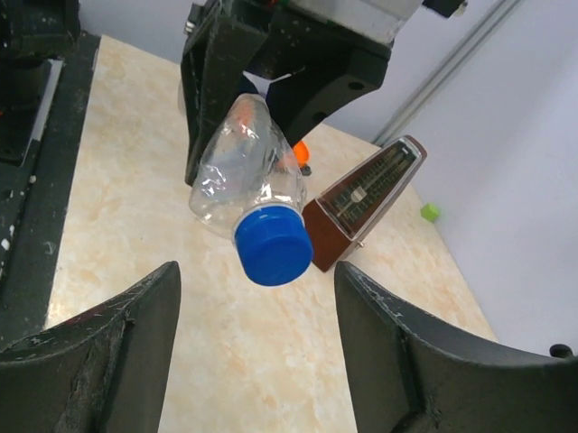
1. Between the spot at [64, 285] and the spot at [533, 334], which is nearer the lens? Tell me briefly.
I'd say the spot at [64, 285].
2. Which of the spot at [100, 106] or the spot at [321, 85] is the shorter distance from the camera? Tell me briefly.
Closer: the spot at [321, 85]
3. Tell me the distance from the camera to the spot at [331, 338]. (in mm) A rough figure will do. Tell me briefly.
It's about 484 mm away.
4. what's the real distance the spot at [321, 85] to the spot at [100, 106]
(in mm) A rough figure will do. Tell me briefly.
Around 435 mm.
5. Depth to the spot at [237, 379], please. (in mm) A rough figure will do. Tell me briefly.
The spot at [237, 379] sits about 379 mm away.
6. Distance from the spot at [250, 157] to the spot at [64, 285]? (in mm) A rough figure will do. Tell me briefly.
approx 260 mm
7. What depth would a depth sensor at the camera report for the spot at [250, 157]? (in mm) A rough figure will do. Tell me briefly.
The spot at [250, 157] sits about 184 mm away.
